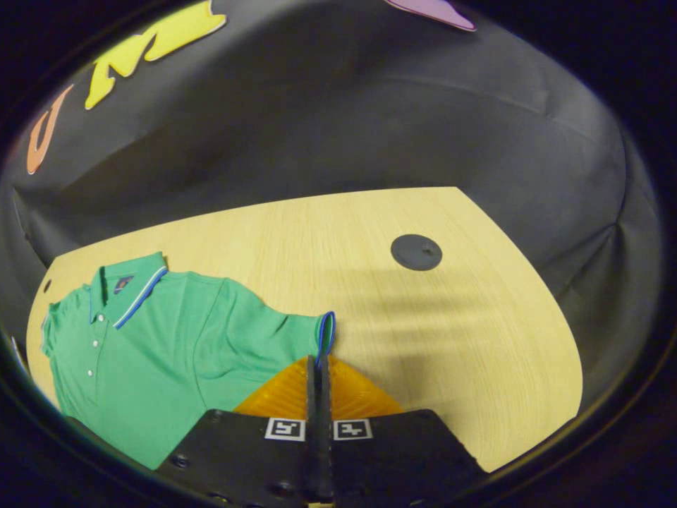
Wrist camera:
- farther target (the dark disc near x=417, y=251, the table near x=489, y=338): the dark disc
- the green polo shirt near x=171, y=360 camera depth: 13.8 cm
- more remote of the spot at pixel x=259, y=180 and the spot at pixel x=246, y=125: the spot at pixel x=259, y=180
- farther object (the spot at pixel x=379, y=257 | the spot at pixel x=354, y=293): the spot at pixel x=379, y=257
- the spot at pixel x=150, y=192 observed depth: 28.9 cm
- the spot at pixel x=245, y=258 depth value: 23.2 cm
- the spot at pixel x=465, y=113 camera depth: 23.2 cm
